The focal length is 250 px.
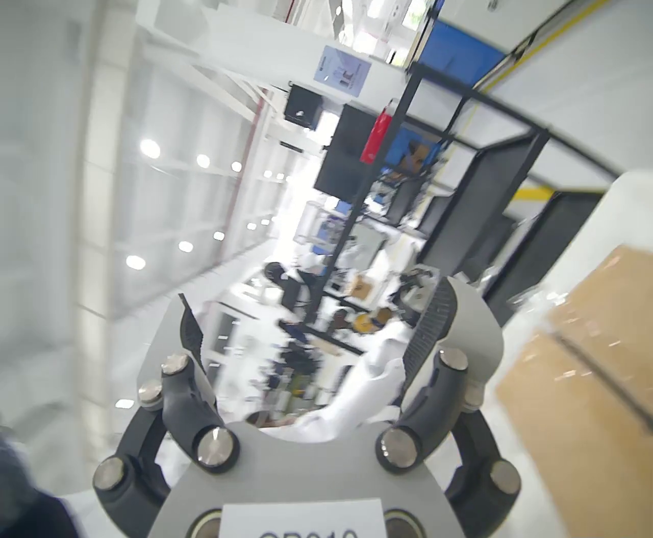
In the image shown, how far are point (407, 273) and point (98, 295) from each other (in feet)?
13.673

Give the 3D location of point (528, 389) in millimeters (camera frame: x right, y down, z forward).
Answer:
(259, 147, 289)

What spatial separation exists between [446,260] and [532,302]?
0.443 meters

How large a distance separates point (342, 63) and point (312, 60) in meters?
0.406

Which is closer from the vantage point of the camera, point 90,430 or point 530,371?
point 530,371

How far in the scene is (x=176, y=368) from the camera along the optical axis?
0.255ft

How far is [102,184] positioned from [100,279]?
122.7 centimetres

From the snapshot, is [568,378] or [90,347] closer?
[568,378]

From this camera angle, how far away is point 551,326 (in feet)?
0.937

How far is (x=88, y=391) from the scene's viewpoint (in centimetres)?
352.5

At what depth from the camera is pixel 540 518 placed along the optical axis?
0.669ft

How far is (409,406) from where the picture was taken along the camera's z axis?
7.1cm

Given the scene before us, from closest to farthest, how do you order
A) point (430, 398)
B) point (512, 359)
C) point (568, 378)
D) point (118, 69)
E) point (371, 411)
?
point (430, 398) → point (568, 378) → point (512, 359) → point (371, 411) → point (118, 69)

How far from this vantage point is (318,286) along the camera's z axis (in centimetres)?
78.4

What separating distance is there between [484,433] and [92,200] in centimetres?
420.7

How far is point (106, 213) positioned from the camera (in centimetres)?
299.3

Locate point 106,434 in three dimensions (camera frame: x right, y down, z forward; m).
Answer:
(-3.312, 2.556, 3.666)

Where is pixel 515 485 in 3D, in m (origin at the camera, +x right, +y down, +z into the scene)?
(0.052, 0.056, 0.060)

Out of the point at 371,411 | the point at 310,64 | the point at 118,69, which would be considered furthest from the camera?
the point at 310,64

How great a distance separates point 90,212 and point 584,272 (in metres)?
4.285

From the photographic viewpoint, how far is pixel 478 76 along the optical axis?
8.643ft

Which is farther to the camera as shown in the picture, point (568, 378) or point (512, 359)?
point (512, 359)

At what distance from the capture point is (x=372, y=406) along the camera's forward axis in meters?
0.472
